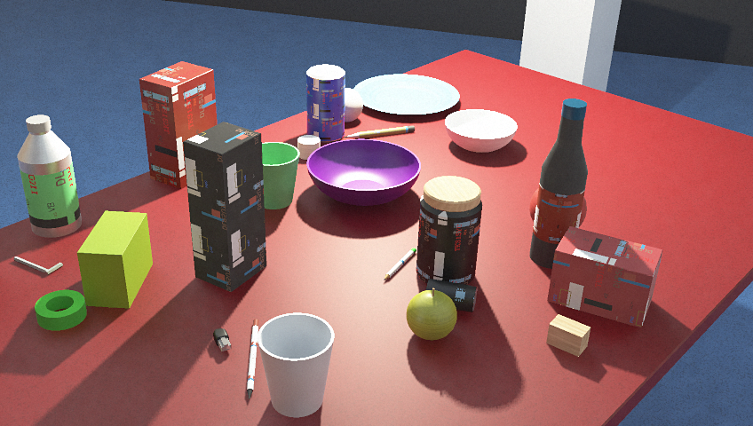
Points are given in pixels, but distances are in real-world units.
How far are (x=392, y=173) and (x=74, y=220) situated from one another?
486mm

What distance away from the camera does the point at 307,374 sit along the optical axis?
87.4cm

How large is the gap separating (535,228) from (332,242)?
0.282 m

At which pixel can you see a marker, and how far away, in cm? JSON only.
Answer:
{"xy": [382, 132], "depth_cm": 152.3}

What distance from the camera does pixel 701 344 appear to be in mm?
2090

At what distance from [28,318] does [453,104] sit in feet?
2.869

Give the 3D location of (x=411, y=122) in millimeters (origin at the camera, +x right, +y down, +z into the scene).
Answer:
(65, -168, 1588)

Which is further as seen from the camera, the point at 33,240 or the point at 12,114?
the point at 12,114

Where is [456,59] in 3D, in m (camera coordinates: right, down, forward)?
(0.176, -0.335, 1.885)

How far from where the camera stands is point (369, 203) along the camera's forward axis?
127.3 centimetres

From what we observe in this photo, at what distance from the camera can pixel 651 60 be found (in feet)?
12.648

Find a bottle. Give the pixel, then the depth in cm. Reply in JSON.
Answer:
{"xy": [48, 181], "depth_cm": 116.4}

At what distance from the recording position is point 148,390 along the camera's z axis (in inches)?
37.02

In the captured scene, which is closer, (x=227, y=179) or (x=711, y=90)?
(x=227, y=179)

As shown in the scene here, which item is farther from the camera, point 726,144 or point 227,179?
point 726,144

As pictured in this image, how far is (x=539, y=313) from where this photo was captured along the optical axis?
108.4 cm

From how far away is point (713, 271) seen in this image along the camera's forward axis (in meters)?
1.181

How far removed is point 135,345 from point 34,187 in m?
0.308

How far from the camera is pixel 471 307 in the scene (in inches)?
41.96
